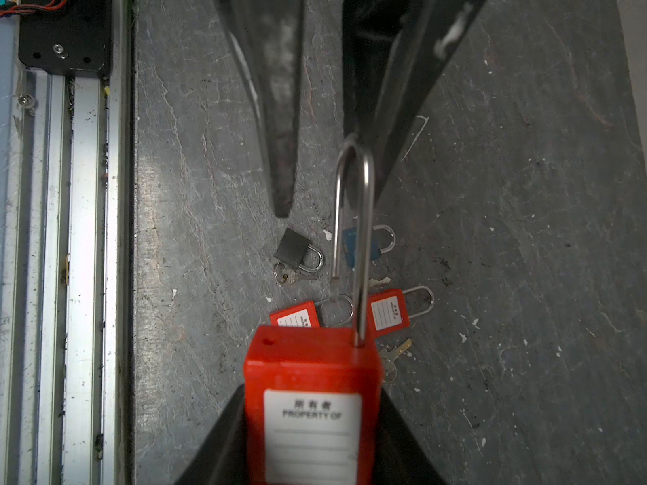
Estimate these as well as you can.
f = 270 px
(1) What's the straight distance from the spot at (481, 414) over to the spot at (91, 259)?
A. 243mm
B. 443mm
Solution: B
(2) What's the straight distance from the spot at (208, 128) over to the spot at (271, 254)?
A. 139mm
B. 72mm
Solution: A
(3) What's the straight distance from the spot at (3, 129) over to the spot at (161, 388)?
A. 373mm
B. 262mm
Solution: B
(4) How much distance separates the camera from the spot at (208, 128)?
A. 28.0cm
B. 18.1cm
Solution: A
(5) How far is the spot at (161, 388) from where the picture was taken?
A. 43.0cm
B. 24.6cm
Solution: B
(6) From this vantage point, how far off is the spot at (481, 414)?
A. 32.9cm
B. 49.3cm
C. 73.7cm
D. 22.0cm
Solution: A
